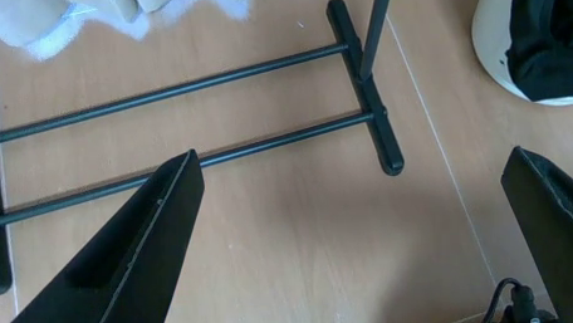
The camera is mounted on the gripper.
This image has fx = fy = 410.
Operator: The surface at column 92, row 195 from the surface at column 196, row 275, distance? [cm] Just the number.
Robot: 24.5
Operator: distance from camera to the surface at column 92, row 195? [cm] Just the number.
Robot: 78.8
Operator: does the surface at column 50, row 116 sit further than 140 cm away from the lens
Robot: no
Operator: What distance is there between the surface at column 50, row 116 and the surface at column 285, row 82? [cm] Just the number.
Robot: 47.3
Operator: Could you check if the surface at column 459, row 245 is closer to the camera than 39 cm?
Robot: no
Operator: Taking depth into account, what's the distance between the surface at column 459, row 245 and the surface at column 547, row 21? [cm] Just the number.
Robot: 39.9
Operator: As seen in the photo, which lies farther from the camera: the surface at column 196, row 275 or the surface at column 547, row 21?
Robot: surface at column 196, row 275
